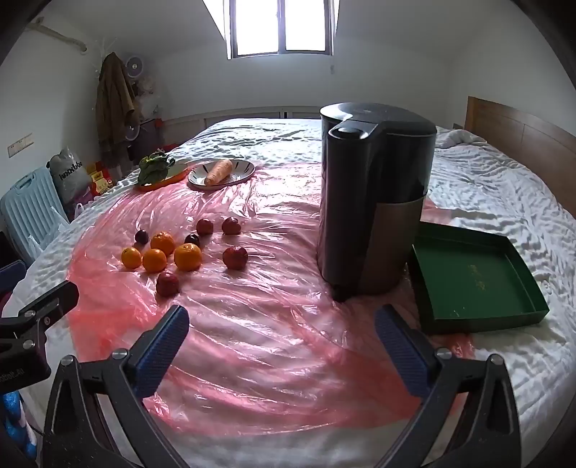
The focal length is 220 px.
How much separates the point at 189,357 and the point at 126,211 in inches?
16.48

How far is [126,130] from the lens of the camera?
1.413 m

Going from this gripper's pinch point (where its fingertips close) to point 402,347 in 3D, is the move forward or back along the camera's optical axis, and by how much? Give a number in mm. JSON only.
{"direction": "back", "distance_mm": 55}

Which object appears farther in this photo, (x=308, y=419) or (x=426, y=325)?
(x=426, y=325)

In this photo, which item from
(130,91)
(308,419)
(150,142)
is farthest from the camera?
(150,142)

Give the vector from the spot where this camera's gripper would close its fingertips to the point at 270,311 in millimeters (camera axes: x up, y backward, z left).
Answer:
(-44, -117, 14)

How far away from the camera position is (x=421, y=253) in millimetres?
335

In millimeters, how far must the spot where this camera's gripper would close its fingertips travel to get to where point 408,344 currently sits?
77

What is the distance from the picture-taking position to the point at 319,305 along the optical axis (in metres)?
0.261

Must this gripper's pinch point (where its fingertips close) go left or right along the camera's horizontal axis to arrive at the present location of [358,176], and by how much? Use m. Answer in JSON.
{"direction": "right", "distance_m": 0.051}

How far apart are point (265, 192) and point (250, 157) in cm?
27.9

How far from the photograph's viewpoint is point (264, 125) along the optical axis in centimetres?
119.7

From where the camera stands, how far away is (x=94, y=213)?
0.454 m

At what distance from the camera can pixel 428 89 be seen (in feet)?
4.467

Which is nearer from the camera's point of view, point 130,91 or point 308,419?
point 308,419

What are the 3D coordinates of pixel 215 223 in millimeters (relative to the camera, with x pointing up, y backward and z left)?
(33, -402, 125)

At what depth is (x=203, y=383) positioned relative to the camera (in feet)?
0.546

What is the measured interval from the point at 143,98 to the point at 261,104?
1.227 metres

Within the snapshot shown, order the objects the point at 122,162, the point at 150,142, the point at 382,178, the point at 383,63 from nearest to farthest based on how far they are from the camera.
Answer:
the point at 382,178, the point at 383,63, the point at 122,162, the point at 150,142

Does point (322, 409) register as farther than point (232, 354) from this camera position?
No

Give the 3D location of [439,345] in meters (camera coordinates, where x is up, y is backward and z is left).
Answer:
(-0.123, -0.191, -0.187)

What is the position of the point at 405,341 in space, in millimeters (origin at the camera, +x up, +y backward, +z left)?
(-40, -72, -50)

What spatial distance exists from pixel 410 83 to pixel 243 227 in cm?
214.0

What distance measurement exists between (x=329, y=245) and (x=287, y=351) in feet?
0.365

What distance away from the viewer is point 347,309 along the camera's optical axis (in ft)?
0.844

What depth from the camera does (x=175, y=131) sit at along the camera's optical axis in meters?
1.977

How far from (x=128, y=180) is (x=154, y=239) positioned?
512 millimetres
